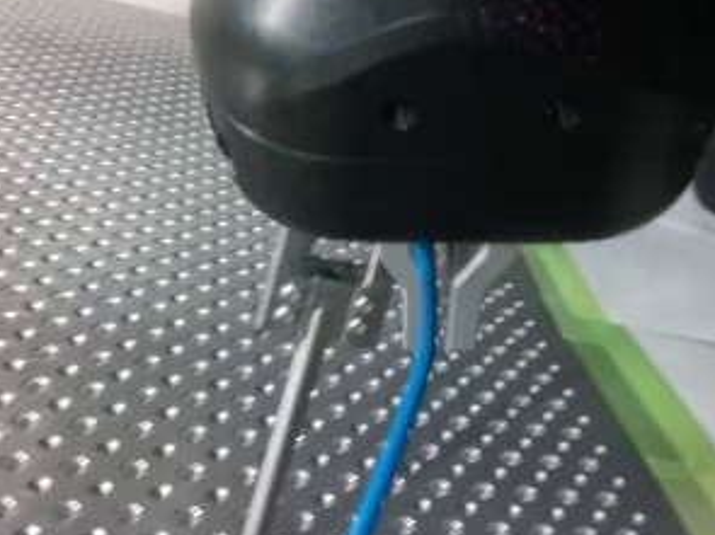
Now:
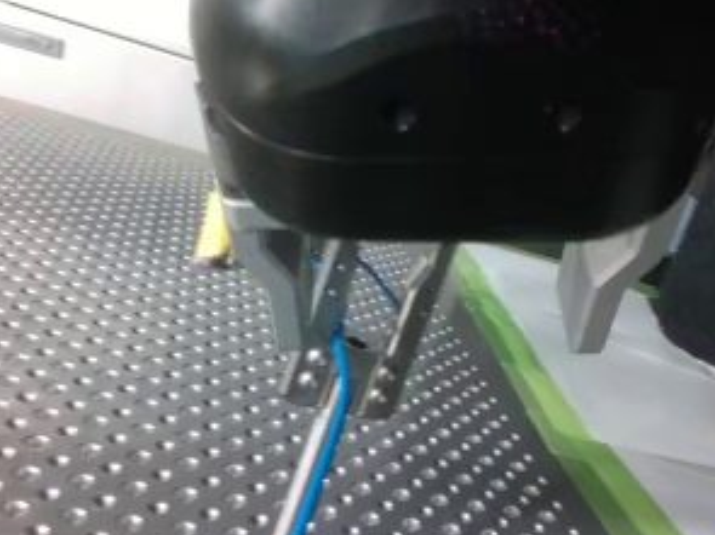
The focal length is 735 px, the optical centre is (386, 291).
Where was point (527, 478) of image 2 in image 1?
[539, 366]
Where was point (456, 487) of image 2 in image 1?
[467, 379]
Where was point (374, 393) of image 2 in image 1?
[354, 322]
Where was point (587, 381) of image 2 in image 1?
[610, 258]
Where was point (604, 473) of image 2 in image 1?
[620, 356]
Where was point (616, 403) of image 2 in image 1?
[639, 280]
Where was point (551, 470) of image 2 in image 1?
[564, 357]
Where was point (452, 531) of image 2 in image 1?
[459, 424]
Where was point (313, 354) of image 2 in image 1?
[286, 289]
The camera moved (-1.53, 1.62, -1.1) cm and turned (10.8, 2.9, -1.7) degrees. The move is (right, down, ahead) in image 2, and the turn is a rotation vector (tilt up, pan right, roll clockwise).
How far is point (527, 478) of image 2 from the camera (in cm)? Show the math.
Same point in image 1: (539, 366)
Lens distortion: small
Without the rotation = (539, 366) rotated by (-10.8, -2.9, 1.7) degrees = (501, 513)
Parallax in y = 513 - 478 = 35 px
Pixels from centre = 513 - 291 = 222 px
Depth = (focal length × move down - pixels from centre × move ahead) / parallax = (735 × 1.62 - 222 × (-1.1)) / 35 = (1190.7 - (-244.2)) / 35 = 1434.9 / 35 = 41.0 cm
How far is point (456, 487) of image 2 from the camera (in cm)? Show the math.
Same point in image 1: (467, 379)
Lens distortion: small
Without the rotation = (467, 379) rotated by (-10.8, -2.9, 1.7) degrees = (427, 526)
Parallax in y = 526 - 487 = 39 px
Pixels from centre = 526 - 291 = 235 px
Depth = (focal length × move down - pixels from centre × move ahead) / parallax = (735 × 1.62 - 235 × (-1.1)) / 39 = (1190.7 - (-258.5)) / 39 = 1449.2 / 39 = 37.2 cm
